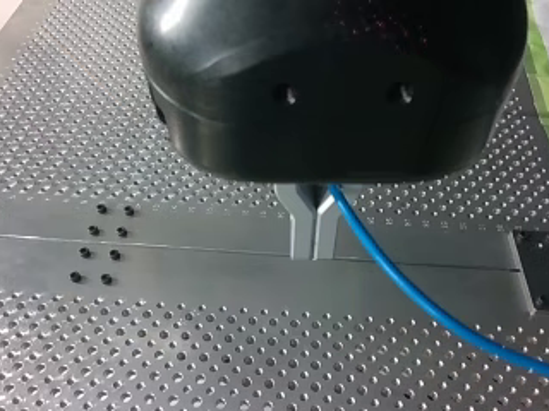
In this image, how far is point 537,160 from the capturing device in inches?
25.33

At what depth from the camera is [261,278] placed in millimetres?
520

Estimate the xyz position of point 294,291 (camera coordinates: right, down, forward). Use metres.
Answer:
(0.019, 0.085, 0.510)

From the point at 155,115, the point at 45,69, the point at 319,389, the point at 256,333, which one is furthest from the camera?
the point at 45,69

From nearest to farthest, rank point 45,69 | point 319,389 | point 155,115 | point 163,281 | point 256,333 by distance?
point 319,389 < point 256,333 < point 163,281 < point 155,115 < point 45,69

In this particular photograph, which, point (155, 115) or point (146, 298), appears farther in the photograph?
point (155, 115)

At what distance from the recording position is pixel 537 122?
693 millimetres

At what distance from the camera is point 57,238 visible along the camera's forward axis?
54.7 centimetres

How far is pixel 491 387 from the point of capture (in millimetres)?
451

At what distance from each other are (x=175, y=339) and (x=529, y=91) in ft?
1.936

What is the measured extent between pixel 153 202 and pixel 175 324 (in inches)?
6.21

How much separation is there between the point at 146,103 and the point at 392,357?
45.4 centimetres

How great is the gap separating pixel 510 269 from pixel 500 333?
79mm

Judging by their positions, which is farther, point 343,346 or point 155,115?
point 155,115

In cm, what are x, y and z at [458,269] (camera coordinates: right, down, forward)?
(18.9, 6.6, 53.3)

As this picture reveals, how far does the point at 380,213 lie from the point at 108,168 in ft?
1.050

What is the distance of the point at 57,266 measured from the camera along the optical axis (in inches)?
20.65

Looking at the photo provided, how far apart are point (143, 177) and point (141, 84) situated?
0.183 meters

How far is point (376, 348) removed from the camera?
0.471 metres

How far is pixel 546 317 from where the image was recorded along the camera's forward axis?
497mm

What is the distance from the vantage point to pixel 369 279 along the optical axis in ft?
1.710

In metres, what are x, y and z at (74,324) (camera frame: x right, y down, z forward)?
(-0.185, 0.110, 0.481)

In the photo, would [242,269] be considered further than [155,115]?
No
